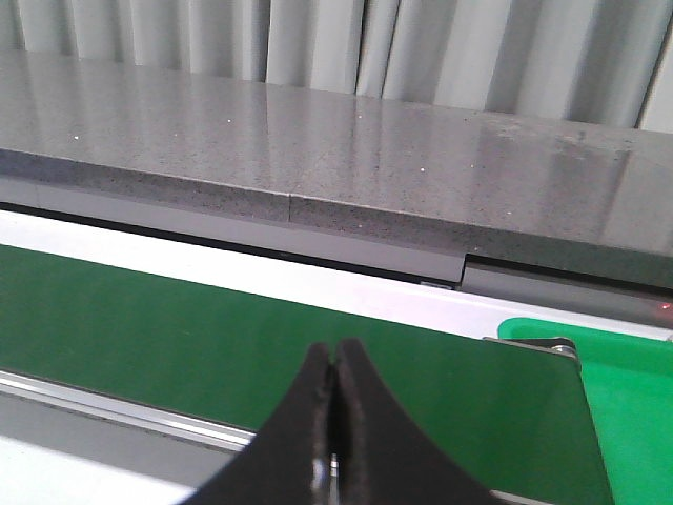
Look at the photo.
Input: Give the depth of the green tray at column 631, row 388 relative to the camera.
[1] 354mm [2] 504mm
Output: 2
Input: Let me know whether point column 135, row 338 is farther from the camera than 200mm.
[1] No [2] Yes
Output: 2
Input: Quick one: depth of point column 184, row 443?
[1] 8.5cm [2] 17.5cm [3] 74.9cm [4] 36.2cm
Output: 4
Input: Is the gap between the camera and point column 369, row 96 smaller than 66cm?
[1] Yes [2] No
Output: 2
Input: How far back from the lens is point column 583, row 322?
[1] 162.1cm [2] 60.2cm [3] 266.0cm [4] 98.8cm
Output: 2
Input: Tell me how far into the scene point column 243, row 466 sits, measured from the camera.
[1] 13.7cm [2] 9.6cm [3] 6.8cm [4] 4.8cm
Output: 3
